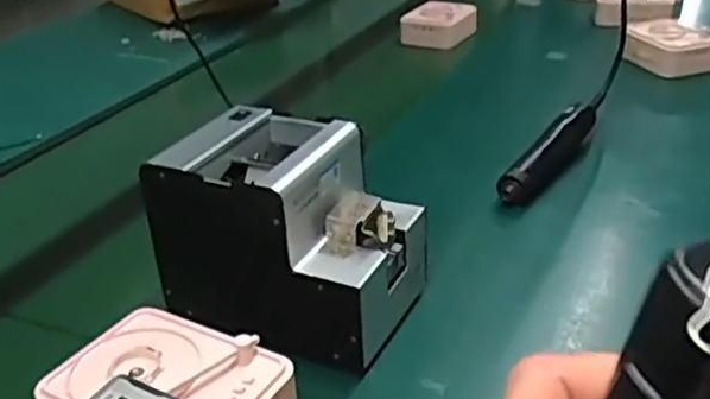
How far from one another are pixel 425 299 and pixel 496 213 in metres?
0.144

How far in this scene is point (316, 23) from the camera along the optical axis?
1.624 m

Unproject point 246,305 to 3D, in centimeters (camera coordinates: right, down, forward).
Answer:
(-8.3, 8.2, 59.2)

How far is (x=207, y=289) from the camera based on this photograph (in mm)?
602

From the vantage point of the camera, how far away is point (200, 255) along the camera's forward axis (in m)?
0.591

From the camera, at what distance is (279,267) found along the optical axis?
56.0 cm

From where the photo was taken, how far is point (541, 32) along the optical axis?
1.370 m

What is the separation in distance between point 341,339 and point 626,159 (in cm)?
45.7

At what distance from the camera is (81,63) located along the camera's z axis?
1258mm

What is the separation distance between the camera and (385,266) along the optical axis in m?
0.572

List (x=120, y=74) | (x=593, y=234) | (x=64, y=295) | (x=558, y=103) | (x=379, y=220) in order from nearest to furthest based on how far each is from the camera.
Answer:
(x=379, y=220)
(x=64, y=295)
(x=593, y=234)
(x=120, y=74)
(x=558, y=103)

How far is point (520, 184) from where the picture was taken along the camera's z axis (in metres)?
0.768

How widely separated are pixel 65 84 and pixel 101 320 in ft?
2.163

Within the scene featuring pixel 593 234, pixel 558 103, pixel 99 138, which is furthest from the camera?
pixel 558 103

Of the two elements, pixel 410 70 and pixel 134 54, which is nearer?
pixel 134 54

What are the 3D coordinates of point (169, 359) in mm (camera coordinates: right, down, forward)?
(-110, 94, 456)

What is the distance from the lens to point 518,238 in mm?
777

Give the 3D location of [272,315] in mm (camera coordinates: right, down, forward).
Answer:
(-63, 88, 586)

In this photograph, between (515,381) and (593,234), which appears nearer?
(515,381)

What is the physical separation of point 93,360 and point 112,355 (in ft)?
0.036

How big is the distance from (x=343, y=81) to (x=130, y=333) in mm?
1044

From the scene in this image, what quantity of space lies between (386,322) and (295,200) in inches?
4.58

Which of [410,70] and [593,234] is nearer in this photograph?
[593,234]
